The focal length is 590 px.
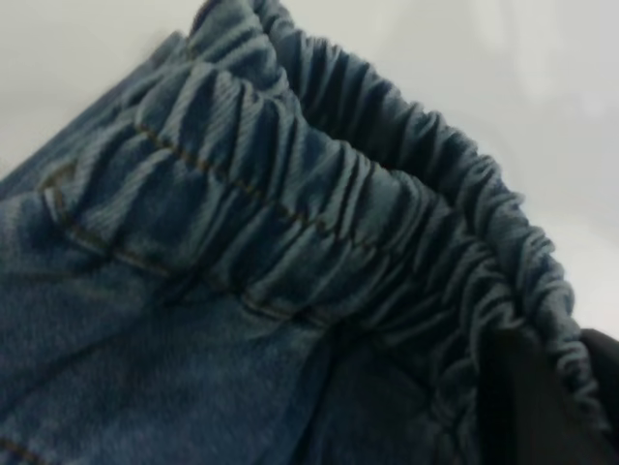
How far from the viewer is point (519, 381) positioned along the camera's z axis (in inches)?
4.12

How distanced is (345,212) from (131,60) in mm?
82

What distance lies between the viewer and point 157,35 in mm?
190

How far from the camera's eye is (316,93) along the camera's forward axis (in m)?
0.192

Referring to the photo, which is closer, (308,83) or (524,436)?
(524,436)

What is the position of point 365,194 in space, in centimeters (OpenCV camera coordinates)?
(1.5, -1.3, 17.5)

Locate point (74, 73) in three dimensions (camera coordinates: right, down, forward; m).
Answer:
(-0.071, -0.049, 0.175)

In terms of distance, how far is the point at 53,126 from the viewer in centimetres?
17.0

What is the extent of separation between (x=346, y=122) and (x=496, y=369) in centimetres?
10.5

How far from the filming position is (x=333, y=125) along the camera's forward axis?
195 millimetres

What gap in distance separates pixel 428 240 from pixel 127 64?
10.7cm

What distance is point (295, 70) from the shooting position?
7.36 inches

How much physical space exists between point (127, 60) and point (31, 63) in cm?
2.7

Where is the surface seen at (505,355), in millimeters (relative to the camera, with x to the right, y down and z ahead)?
(36, 22, 114)

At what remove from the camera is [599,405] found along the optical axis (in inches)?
3.83

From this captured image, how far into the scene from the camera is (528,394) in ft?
0.329

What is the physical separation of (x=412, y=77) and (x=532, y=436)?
0.590ft

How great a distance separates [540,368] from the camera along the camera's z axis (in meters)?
0.109
